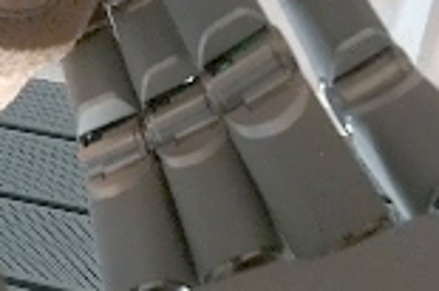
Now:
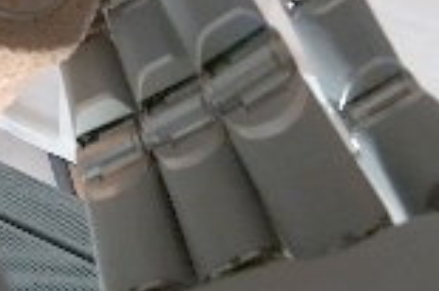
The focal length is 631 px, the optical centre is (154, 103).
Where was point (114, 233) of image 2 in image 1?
moved
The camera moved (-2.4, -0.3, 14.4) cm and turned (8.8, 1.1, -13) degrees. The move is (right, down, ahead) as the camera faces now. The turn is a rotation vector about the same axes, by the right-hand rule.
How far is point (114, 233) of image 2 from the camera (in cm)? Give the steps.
Same point in image 1: it moved, so can't triangulate
Depth ≈ 11.7 cm
